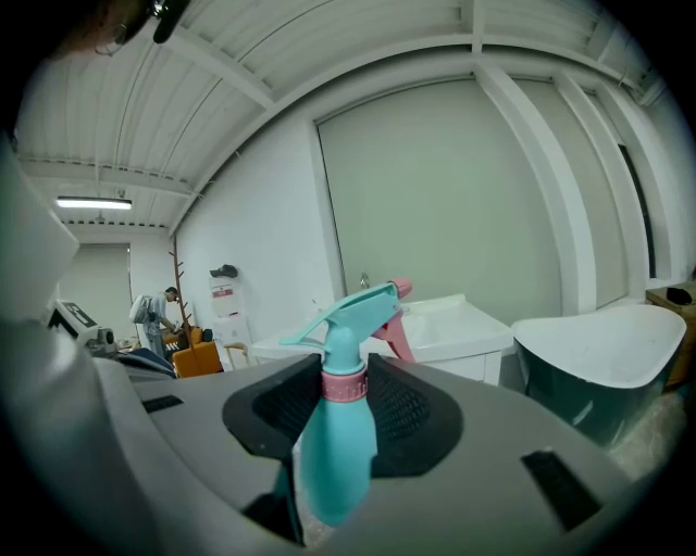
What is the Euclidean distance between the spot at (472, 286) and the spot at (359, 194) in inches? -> 37.6 inches
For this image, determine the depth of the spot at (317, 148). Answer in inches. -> 46.0 inches
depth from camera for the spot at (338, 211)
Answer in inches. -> 45.9 inches
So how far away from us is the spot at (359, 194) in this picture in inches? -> 43.2 inches
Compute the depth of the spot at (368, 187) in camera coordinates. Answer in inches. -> 42.1 inches
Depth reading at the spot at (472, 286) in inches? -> 33.3 inches
